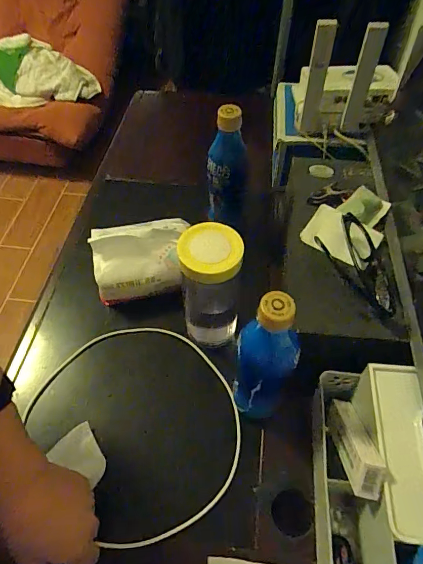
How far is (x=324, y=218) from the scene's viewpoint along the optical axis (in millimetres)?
508

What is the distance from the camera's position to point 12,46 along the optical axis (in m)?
2.114

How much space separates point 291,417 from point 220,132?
367 millimetres

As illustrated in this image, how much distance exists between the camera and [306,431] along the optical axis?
1.505 feet

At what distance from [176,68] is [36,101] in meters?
1.507

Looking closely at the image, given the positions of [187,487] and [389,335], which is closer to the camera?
[389,335]

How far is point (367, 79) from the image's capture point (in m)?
0.568

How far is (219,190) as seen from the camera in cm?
60.1

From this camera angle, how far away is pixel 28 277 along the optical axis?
156.5cm

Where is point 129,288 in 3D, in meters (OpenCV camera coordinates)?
(-0.117, 0.010, 0.554)

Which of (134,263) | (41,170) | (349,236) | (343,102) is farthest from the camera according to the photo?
(41,170)

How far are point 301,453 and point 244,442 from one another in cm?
6.7

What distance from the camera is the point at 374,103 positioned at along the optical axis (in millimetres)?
604

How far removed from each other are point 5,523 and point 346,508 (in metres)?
0.334

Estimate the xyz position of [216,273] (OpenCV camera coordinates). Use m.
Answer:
(0.005, -0.009, 0.402)

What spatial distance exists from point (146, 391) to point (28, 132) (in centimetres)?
167.5

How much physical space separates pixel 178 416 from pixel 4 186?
1.829 m

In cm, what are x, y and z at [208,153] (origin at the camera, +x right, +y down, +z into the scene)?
(-0.5, -17.8, 54.2)

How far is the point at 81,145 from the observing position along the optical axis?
1.724 m

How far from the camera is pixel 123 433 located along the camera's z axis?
1.751ft

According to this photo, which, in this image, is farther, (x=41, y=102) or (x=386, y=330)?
(x=41, y=102)

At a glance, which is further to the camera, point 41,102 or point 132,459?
point 41,102

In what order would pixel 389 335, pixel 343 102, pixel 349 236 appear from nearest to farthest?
1. pixel 389 335
2. pixel 349 236
3. pixel 343 102
